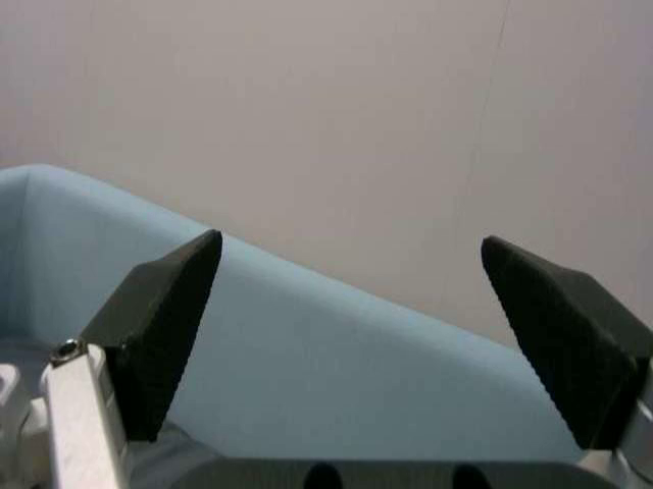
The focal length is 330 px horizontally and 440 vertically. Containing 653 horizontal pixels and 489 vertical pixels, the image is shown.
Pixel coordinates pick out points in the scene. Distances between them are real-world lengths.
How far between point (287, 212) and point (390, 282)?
30.8cm

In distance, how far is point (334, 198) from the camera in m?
0.864

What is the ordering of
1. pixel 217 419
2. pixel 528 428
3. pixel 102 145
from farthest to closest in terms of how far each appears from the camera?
pixel 102 145
pixel 217 419
pixel 528 428

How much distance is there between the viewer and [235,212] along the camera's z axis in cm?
94.2

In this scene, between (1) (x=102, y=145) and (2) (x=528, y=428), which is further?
(1) (x=102, y=145)

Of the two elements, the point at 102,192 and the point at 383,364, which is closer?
the point at 383,364

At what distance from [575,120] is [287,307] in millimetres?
711

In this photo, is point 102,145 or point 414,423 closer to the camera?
point 414,423

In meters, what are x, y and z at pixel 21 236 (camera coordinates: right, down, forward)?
(-0.855, -0.020, 0.927)

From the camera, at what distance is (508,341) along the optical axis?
76.7cm

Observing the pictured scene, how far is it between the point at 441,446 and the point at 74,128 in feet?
4.224

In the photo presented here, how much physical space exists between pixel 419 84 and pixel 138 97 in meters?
0.835

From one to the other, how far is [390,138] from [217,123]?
0.489 m

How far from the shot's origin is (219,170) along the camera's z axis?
0.949 metres

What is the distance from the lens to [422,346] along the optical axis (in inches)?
26.93

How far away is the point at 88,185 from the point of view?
0.944 meters

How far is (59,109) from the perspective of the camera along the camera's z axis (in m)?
1.093

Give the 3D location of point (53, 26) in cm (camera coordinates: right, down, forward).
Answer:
(-89.3, -54.5, 108.2)

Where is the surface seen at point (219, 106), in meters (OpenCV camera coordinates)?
(-0.296, -0.300, 0.941)

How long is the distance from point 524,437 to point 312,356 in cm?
43.9

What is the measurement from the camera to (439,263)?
0.803m

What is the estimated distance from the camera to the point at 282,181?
0.901m

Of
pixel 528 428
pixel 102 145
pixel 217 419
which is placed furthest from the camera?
pixel 102 145
